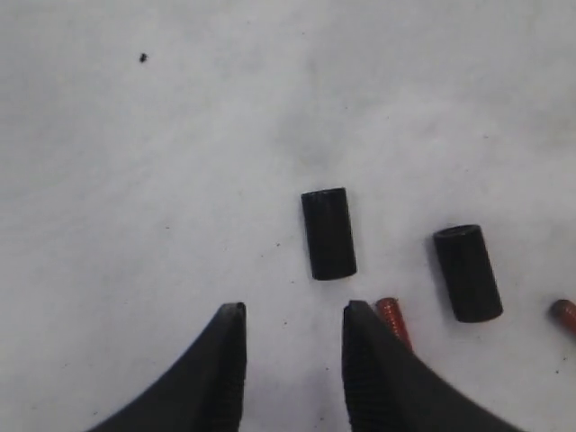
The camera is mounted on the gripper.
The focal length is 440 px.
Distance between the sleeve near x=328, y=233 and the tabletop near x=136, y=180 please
84mm.

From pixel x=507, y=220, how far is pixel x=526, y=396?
76mm.

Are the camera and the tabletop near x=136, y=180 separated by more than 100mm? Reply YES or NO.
YES.

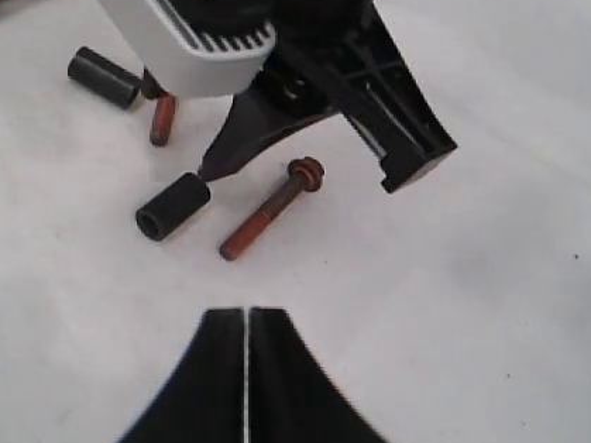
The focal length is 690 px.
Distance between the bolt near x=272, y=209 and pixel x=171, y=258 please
56mm.

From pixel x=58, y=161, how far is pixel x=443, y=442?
213mm.

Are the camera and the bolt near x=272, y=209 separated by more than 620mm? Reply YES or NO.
NO.

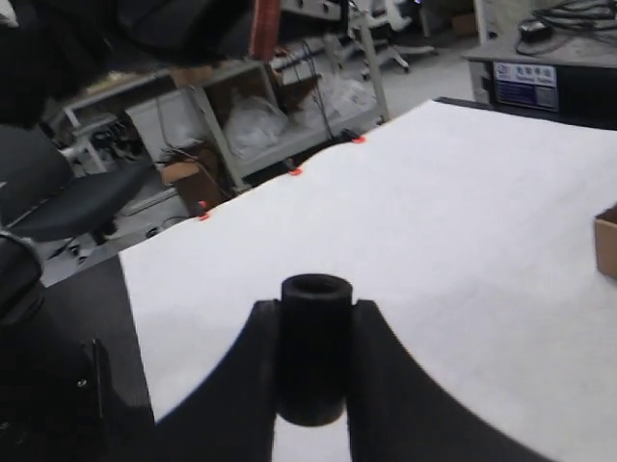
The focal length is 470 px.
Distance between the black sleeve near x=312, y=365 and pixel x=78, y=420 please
392mm.

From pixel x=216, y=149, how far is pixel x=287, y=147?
418mm.

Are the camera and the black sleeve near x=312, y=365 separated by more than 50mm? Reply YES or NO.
YES.

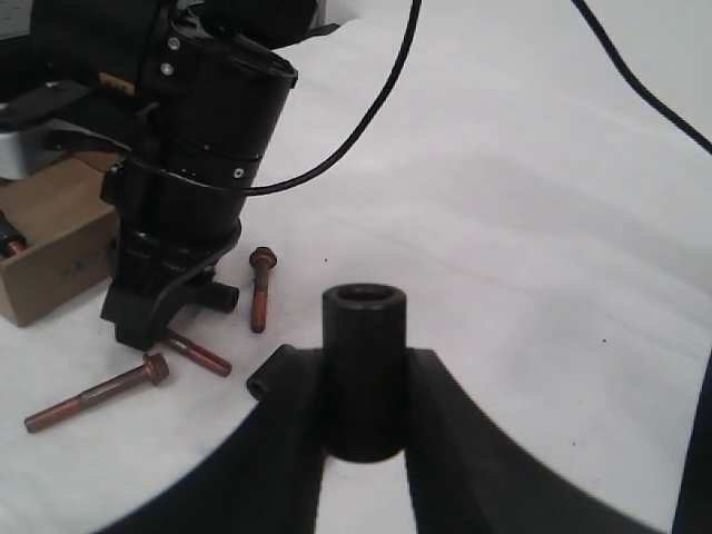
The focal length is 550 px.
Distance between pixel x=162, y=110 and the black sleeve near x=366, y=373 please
174mm.

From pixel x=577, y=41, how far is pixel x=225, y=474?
774mm.

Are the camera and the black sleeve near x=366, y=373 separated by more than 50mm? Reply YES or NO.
YES.

